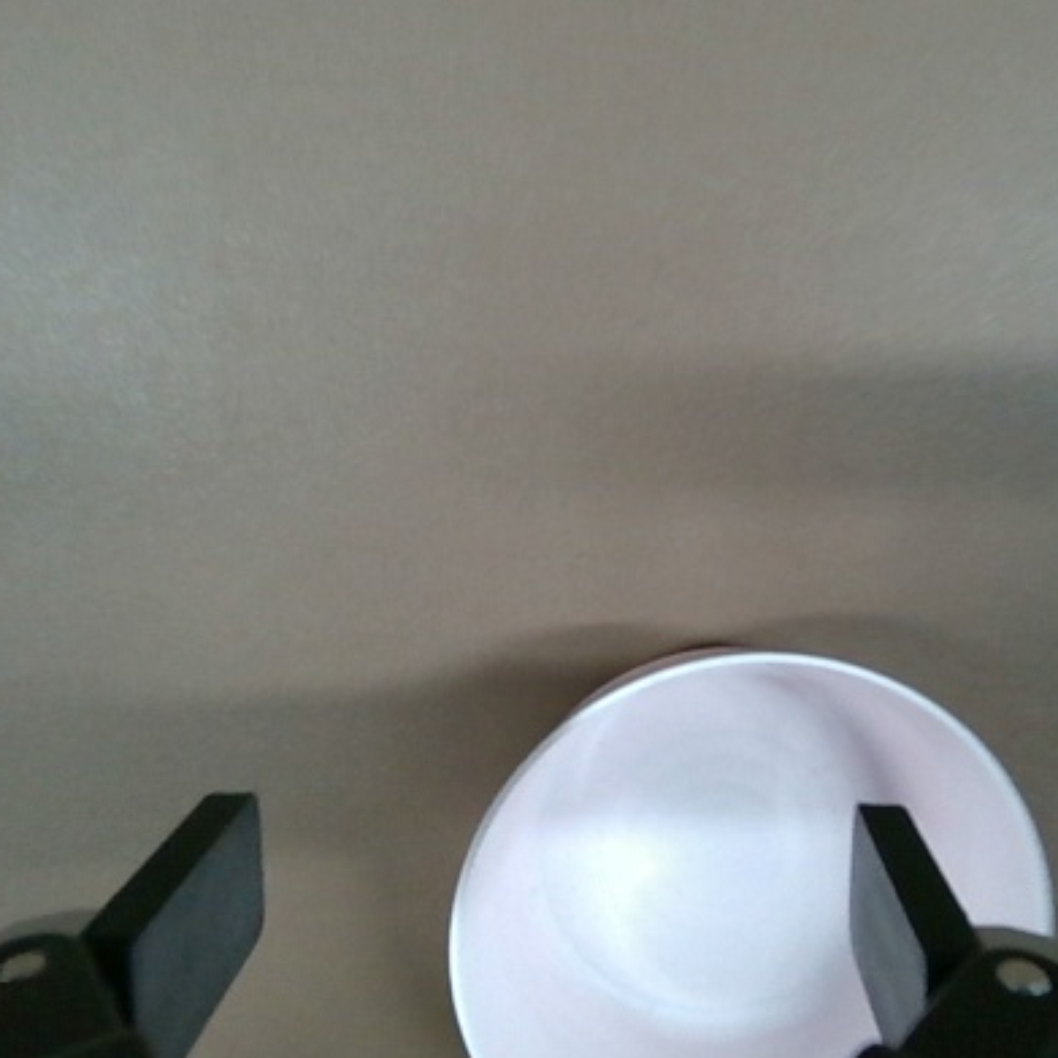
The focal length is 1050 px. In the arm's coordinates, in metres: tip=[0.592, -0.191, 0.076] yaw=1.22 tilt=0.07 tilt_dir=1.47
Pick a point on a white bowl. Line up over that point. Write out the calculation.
White bowl: at (653, 959)
Going straight down, the gripper lands at: (555, 716)
Error right in the image ≈ 0.021 m
Error up in the image ≈ -0.058 m
Image right, in the arm's axes = (cos(yaw), sin(yaw)) = (cos(1.22), sin(1.22)) = (0.344, 0.939)
Image up, in the arm's axes = (-sin(yaw), cos(yaw)) = (-0.939, 0.344)
Move = error right * image right + error up * image up = 0.021 * (0.344, 0.939) + (-0.058) * (-0.939, 0.344) = (0.062, 0.000) m
New position = tip + move = (0.592, -0.191) + (0.062, 0.000) = (0.654, -0.191) m
Length of the move = sqrt(0.062^2 + 0.000^2) = 0.062 m
Lined up already (within 0.02 m)? 0.062 >= 0.02, so no
